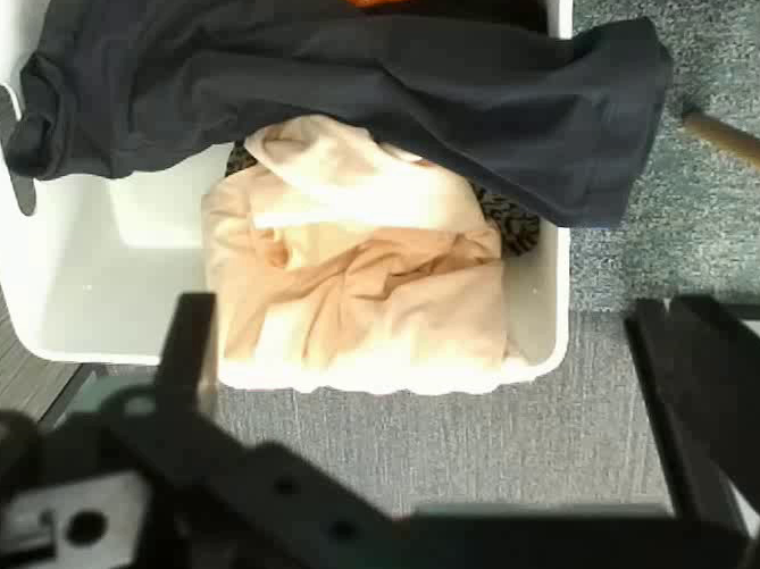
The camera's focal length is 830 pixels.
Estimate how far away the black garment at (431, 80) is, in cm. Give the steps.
Actual span ≈ 41.0 cm
Opposite edges: (36, 45), (664, 101)
Span in pixels = √((664 - 36)² + (101 - 45)²) = 630 px
Distance from the camera = focal length × actual span / span in pixels = 830 × 41.0 / 630 = 54.0 cm
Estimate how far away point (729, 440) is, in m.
0.137
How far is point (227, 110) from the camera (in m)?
0.579
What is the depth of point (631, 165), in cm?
44.9
